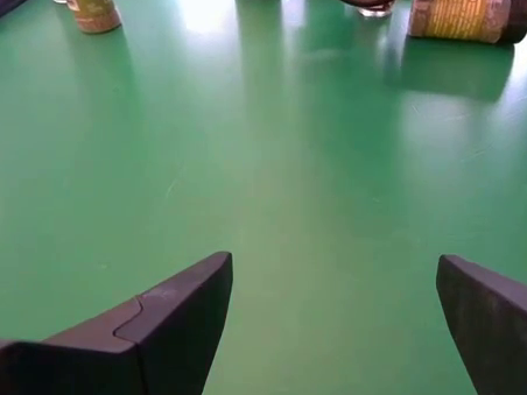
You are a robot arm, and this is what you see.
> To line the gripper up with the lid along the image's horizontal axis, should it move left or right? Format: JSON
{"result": "right"}
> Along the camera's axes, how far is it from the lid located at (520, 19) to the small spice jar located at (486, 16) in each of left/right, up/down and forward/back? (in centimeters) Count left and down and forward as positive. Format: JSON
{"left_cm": 2.7, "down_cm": -0.5, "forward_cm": 0.5}
